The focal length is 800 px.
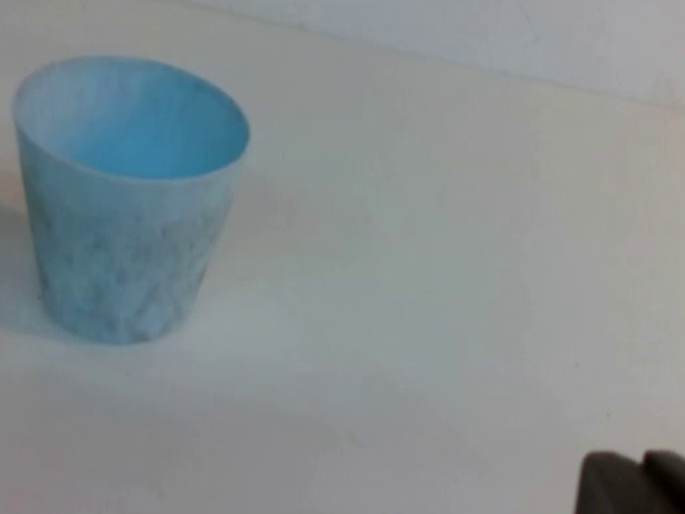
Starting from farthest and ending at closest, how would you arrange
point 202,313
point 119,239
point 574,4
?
point 574,4, point 202,313, point 119,239

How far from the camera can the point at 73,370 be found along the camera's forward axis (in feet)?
0.918

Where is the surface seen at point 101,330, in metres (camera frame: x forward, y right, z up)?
(0.286, -0.087, -0.026)

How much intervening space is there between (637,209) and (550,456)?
19.8 centimetres

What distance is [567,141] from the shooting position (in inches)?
19.57

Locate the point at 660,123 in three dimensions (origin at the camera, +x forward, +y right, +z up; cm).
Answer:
(54.4, 20.8, 8.7)

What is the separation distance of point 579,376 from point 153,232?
0.646ft

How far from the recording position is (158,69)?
270 millimetres

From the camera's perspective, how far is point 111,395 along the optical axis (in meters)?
0.276

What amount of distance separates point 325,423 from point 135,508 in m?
0.075

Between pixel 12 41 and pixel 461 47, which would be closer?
pixel 12 41

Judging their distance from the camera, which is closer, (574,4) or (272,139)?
(272,139)

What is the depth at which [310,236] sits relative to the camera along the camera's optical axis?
36.8cm

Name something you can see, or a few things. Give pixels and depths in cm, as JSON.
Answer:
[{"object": "light blue cup", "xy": [130, 195], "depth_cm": 23.7}]

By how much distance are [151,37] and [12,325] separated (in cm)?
22.4

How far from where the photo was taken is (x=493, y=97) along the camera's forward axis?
1.686 ft

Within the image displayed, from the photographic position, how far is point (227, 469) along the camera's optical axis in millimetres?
267

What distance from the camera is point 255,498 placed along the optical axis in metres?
0.262
